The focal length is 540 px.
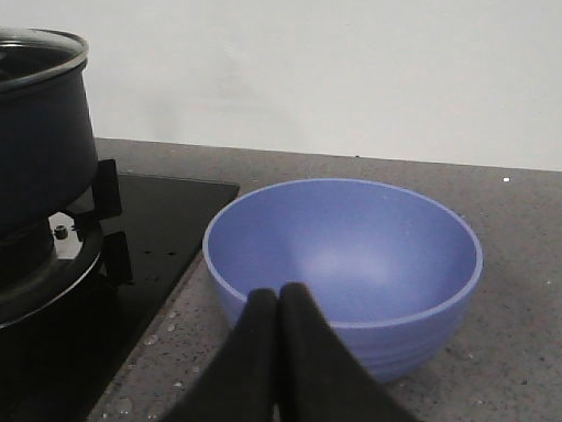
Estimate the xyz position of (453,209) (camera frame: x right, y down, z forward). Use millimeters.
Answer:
(151, -2, 474)

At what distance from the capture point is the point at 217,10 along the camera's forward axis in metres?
0.56

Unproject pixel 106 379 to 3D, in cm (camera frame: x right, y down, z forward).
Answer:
(-9.5, 9.2, 30.2)

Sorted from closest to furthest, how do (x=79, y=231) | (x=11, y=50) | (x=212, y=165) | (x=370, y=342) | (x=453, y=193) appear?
(x=370, y=342) → (x=11, y=50) → (x=79, y=231) → (x=453, y=193) → (x=212, y=165)

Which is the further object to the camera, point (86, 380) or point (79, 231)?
point (79, 231)

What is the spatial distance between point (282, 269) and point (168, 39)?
0.35m

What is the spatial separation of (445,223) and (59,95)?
240mm

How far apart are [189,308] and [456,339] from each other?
0.17m

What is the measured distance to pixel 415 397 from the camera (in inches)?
11.45

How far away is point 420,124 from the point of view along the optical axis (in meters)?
0.57

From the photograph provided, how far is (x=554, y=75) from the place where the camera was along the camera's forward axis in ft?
1.71

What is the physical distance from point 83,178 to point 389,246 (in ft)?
0.67

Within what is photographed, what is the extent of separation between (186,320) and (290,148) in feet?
1.02

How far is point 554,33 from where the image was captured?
1.654ft

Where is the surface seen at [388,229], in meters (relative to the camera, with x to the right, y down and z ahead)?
(0.070, 0.012, 0.351)

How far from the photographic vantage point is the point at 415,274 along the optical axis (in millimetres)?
333

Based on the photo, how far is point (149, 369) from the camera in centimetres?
31.2

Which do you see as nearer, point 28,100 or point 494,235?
point 28,100

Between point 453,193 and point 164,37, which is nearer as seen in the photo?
point 453,193

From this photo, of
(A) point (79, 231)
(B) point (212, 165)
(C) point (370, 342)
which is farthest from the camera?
(B) point (212, 165)

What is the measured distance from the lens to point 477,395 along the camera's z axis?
29.2 cm

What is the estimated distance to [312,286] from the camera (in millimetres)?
355

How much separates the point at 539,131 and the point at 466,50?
0.375 feet
